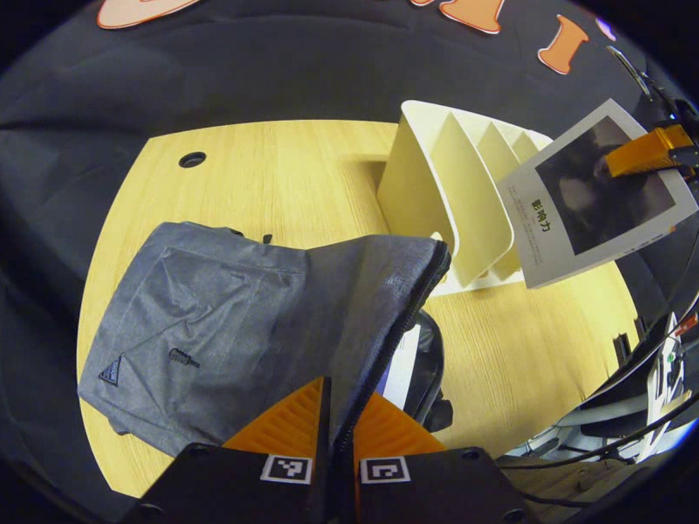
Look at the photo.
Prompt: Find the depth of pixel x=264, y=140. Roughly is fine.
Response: 529 millimeters

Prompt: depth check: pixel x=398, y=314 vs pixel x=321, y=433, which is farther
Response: pixel x=398, y=314

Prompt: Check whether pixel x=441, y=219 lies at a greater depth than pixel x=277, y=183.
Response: no

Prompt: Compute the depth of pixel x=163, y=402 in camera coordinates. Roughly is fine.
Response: 203 millimeters

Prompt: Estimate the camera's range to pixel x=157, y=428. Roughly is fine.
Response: 184 millimeters

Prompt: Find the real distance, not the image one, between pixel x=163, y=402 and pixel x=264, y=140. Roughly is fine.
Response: 573 millimeters

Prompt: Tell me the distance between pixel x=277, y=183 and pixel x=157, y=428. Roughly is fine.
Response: 465 millimeters

